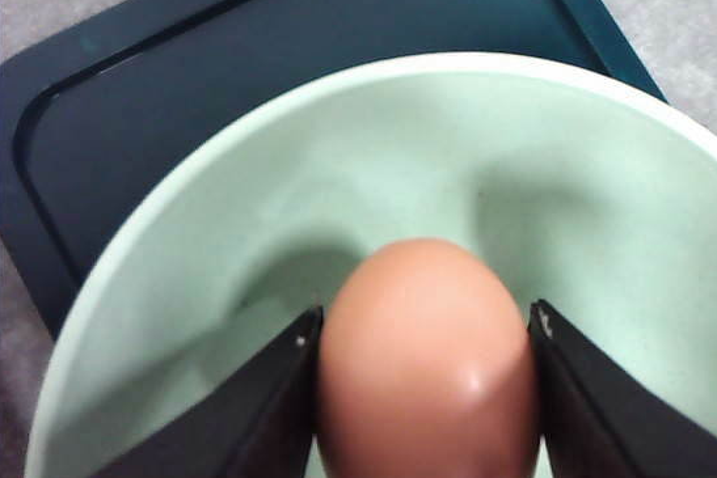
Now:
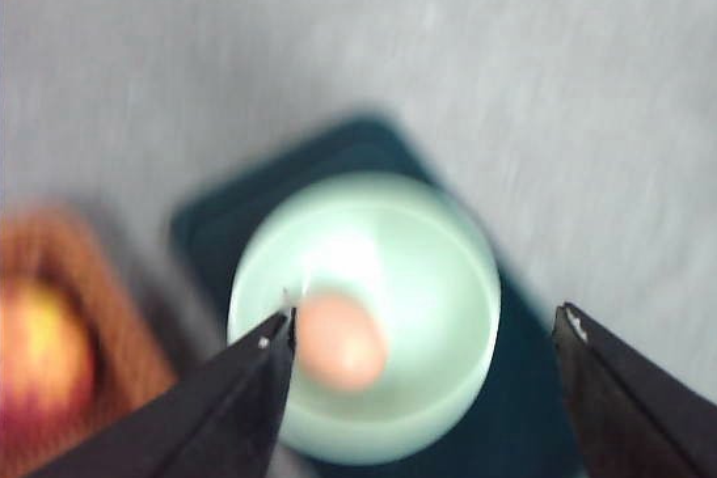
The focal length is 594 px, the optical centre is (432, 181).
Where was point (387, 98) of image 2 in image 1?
out of view
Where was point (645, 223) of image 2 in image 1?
out of view
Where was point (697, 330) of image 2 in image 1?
out of view
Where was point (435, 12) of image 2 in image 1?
out of view
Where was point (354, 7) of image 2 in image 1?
out of view
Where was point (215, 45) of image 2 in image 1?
out of view
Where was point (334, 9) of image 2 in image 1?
out of view
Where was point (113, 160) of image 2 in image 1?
out of view
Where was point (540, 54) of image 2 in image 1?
out of view
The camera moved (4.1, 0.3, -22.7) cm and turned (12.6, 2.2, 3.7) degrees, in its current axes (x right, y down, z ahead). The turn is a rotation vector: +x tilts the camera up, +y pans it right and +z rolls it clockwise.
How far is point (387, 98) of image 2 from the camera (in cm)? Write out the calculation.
Same point in image 1: out of view, so can't triangulate
Estimated depth ≈ 42.1 cm
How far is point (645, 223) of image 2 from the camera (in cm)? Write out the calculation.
Same point in image 1: out of view, so can't triangulate
Estimated depth ≈ 40.5 cm
